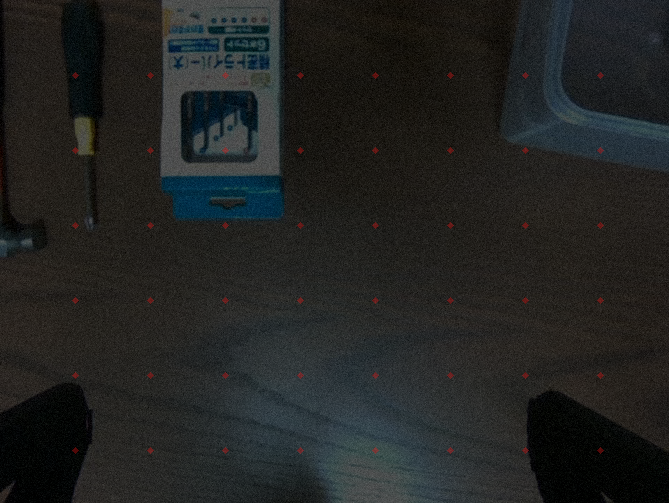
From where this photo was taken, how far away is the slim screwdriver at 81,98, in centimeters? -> 29.0 cm
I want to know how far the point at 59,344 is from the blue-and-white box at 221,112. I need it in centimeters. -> 19.7 cm
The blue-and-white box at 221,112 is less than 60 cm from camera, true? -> yes
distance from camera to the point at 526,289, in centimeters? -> 30.4 cm
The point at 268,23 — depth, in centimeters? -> 27.9 cm
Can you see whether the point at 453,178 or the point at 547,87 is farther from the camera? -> the point at 453,178
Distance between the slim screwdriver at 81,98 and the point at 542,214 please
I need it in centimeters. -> 31.4 cm
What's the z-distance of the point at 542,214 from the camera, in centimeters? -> 30.3 cm
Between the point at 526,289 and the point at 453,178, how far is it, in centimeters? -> 8.8 cm
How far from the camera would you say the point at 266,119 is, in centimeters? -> 28.1 cm
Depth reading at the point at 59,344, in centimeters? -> 30.6 cm
